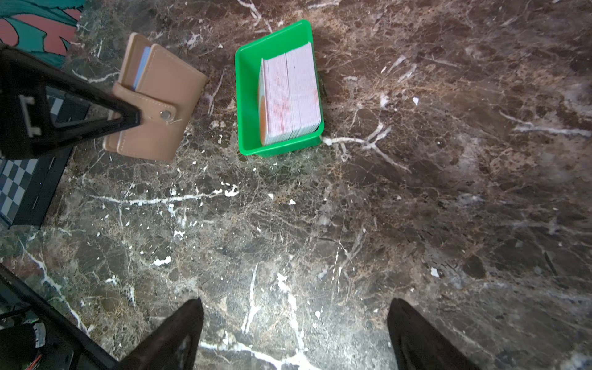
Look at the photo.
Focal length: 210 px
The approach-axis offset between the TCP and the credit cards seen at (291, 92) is 6.7 inches.
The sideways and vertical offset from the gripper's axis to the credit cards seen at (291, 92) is 0.2 inches left and 3.0 inches up.
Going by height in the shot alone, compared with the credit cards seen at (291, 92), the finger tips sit lower.
